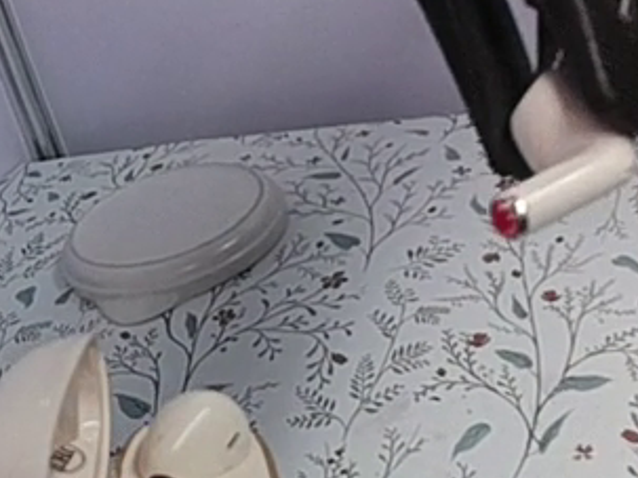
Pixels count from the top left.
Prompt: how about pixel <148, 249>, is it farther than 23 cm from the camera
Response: Yes.

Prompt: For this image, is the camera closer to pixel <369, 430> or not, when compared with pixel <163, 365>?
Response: Yes.

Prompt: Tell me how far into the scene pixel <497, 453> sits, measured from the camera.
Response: Approximately 32.2 cm.

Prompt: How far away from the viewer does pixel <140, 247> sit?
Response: Approximately 51.0 cm.

